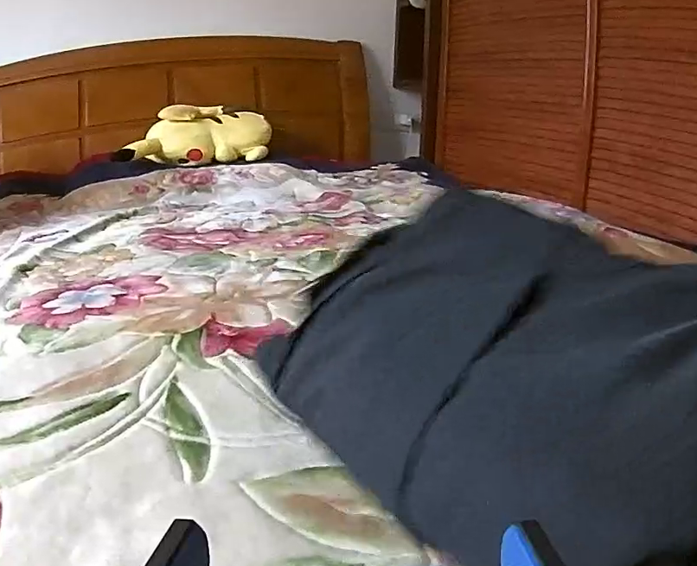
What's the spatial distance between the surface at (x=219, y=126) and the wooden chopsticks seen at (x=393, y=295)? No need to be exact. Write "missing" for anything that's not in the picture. missing
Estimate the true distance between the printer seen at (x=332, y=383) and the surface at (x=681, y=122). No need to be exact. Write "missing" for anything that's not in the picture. missing
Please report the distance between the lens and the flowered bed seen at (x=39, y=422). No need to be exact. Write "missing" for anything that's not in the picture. 34 cm
